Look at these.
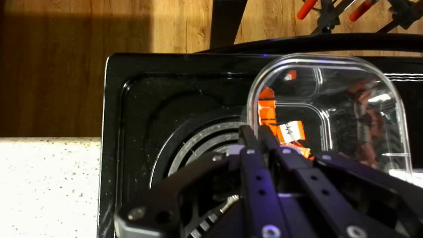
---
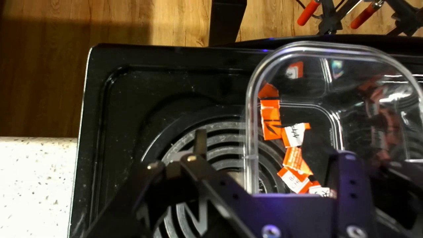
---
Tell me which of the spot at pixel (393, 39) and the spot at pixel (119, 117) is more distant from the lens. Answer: the spot at pixel (393, 39)
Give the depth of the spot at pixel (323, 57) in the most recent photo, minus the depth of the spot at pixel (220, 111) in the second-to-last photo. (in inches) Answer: -3.9 inches
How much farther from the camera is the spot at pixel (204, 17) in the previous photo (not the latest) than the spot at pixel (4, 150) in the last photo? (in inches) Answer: 38.4 inches
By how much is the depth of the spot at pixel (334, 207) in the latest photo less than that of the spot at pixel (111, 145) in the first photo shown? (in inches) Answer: 6.4 inches
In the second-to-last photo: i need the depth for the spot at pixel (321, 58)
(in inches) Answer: 7.6 inches
